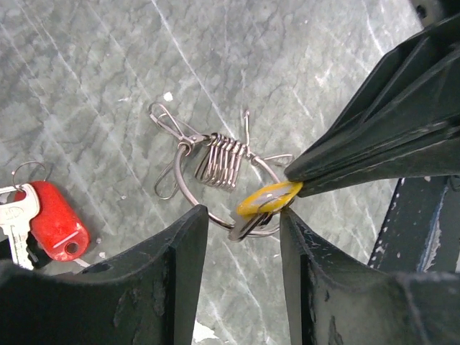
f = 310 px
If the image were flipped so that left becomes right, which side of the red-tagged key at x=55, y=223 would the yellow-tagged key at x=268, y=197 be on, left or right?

left

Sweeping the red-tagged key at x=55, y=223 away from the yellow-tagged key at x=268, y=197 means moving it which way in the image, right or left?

left

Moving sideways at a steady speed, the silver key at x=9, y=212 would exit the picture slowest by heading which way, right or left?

right

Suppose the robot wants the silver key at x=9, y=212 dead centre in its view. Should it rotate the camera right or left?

left

